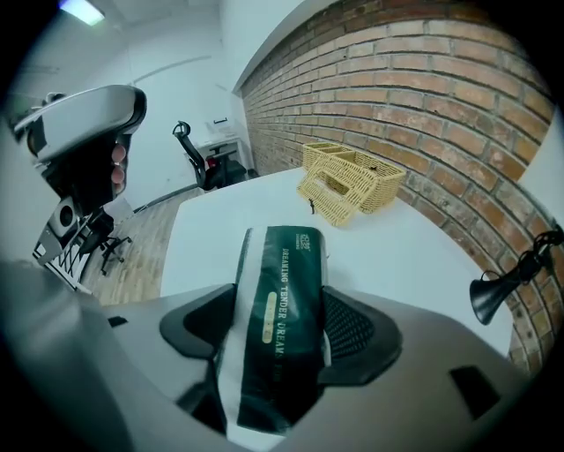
What depth does the camera see the dark green tissue pack seen at (283, 309) at (cm)? Use a full sentence.
Seen from the camera, the dark green tissue pack seen at (283, 309) lies at a depth of 7.4 cm.
Can you see whether pixel (236, 110) or pixel (304, 122) is farther from the camera? Use a full sentence.
Out of pixel (236, 110) and pixel (304, 122), the one further from the camera is pixel (236, 110).
Pixel (210, 114) or pixel (315, 268): which one is farther away from the camera? Use a full sentence.
Between pixel (315, 268) and pixel (210, 114), the one that lies farther from the camera is pixel (210, 114).
Figure out whether pixel (267, 98) or pixel (248, 340) is nearer the camera. Use a full sentence.
Of pixel (267, 98) and pixel (248, 340), the one nearer the lens is pixel (248, 340).
How far does pixel (370, 115) lie from the point of view of this shot (cm)? Tell me briefly.
The distance between the lens and pixel (370, 115) is 33.5 cm.
